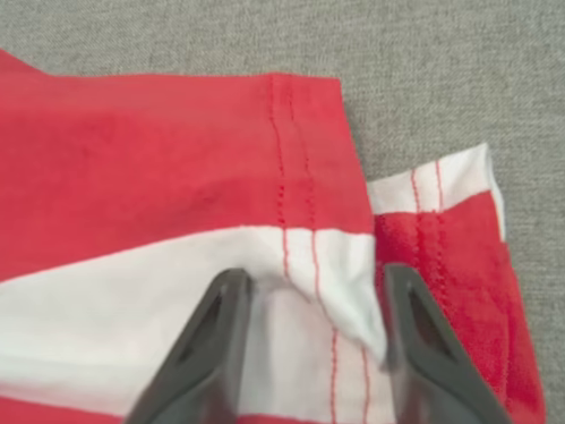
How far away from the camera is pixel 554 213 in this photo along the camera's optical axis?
0.129 metres

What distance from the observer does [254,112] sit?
0.530ft

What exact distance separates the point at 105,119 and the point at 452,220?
10.4cm

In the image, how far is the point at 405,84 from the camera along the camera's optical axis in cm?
15.5

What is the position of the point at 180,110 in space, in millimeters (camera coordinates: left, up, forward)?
(30, 30, 166)

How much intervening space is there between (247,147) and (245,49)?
46 millimetres

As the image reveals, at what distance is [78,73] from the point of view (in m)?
0.196

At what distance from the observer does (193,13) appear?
19.2 centimetres

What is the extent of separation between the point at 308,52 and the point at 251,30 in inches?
0.90

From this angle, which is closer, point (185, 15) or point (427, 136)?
point (427, 136)

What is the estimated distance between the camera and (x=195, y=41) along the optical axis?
0.610 feet

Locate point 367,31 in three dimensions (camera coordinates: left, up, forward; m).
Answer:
(-0.025, 0.053, 0.167)

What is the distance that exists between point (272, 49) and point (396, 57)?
39 mm

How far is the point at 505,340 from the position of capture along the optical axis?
0.118 metres

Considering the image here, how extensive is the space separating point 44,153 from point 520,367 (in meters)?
0.146

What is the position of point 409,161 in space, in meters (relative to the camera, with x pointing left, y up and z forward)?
(-0.033, 0.013, 0.145)

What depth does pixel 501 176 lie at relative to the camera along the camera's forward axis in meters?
0.136

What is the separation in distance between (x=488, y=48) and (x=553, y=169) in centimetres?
4.1

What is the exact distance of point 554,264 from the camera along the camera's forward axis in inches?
4.90
